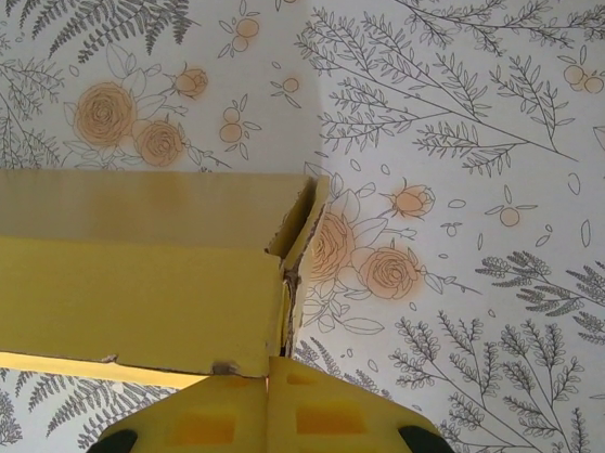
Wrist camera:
> sideways offset the box at pixel (141, 276) vs gripper
Measure in centimeters. Format: JSON Positive means right.
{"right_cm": -2.7}
> Which way, up or down in the wrist camera picture, should the jaws move so they point straight at the box at pixel (141, 276)? Format: JSON
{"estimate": "up"}
> How far to go forward till I'm level with the box at pixel (141, 276) (centimeters)? Format: JSON
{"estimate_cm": 0.9}
